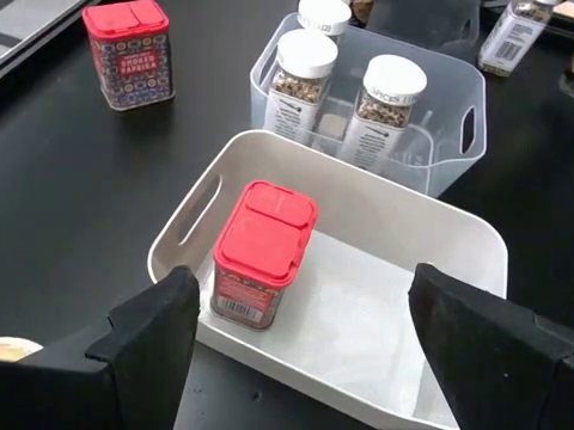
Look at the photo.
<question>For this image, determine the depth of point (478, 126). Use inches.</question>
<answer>13.0 in</answer>
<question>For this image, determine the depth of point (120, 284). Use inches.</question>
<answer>10.9 in</answer>
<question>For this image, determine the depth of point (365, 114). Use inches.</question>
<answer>12.0 in</answer>
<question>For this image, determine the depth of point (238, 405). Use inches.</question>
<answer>9.7 in</answer>
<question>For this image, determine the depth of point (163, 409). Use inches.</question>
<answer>3.0 in</answer>
